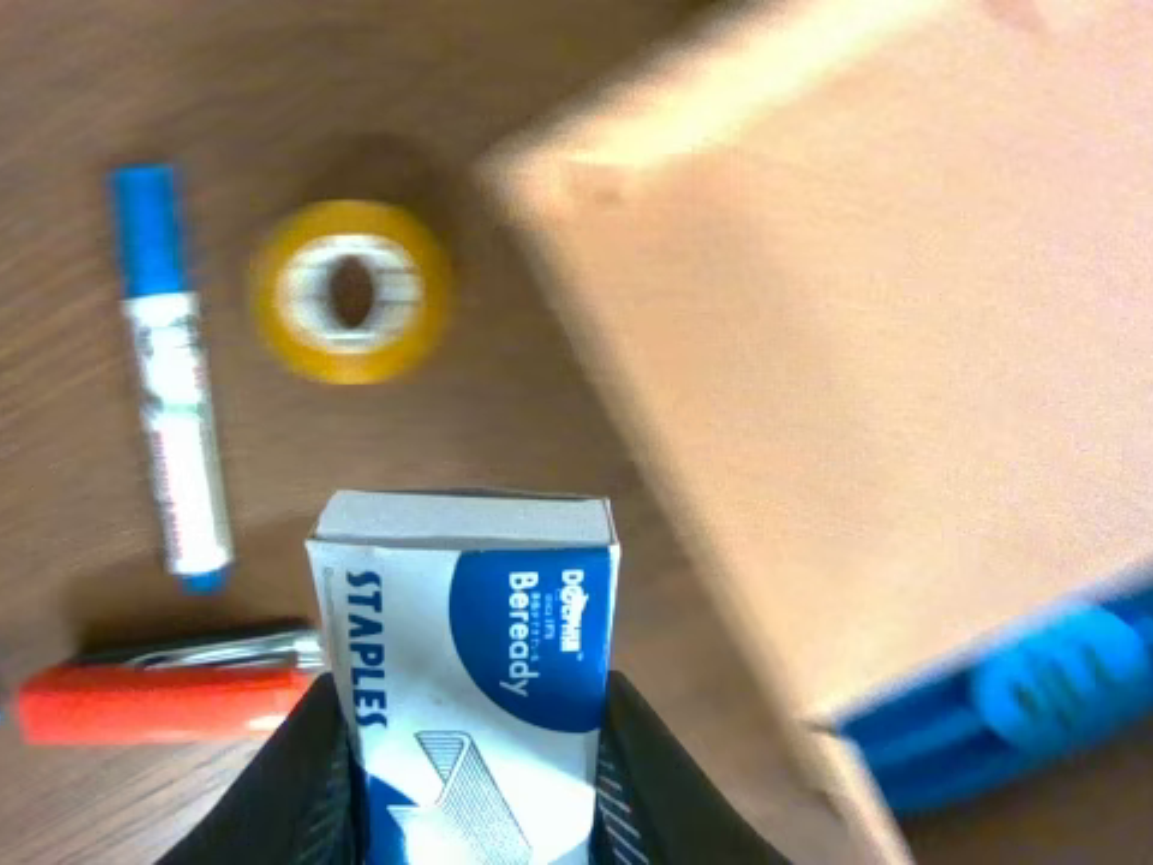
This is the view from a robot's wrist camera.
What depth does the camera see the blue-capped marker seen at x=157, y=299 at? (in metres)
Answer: The camera is 0.239 m from the blue-capped marker seen at x=157, y=299.
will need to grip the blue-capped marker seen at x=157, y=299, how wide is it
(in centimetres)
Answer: Something like 2.0 cm.
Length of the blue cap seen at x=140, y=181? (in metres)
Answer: 0.037 m, roughly.
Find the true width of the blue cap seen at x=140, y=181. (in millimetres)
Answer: About 18 mm, judging by the image.
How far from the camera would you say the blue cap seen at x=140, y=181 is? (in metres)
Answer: About 0.232 m.
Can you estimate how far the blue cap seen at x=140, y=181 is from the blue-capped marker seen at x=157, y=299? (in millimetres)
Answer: Close to 35 mm.
